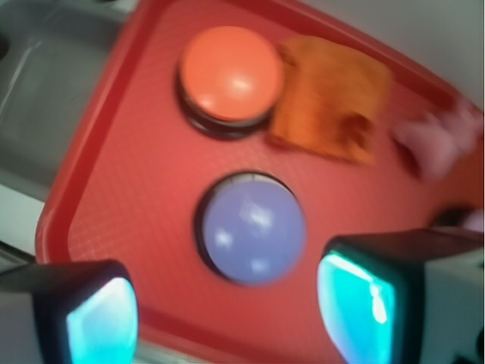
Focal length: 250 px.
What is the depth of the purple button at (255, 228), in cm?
17.7
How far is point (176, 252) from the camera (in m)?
0.196
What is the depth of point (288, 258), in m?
0.171
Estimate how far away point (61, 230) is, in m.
0.182
